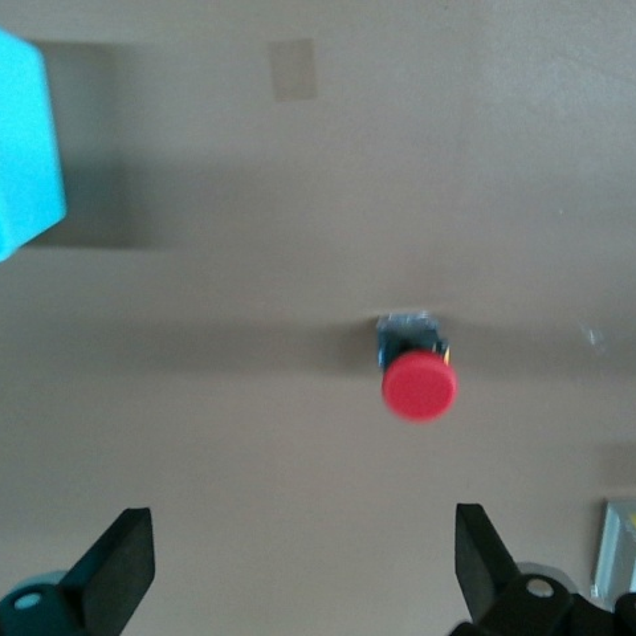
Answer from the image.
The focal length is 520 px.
What's the planar correction from the current tool axis to the red button?
A: 5.1 cm to the left; 2.3 cm up
B: 5.1 cm to the right; 2.3 cm down
C: 5.1 cm to the left; 2.3 cm down
D: 5.1 cm to the right; 2.3 cm up
Answer: D: 5.1 cm to the right; 2.3 cm up
How far away along the pointing direction is the red button from the gripper fingertips?
A: 21.1 cm
B: 9.8 cm
C: 4.6 cm
Answer: B: 9.8 cm
